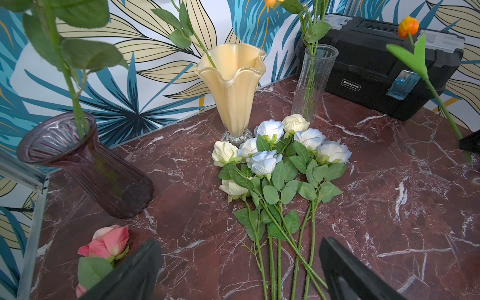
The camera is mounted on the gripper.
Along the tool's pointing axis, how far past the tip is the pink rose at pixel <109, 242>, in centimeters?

14.3 cm.

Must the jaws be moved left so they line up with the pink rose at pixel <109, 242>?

Yes.

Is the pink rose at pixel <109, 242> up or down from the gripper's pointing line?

Down.

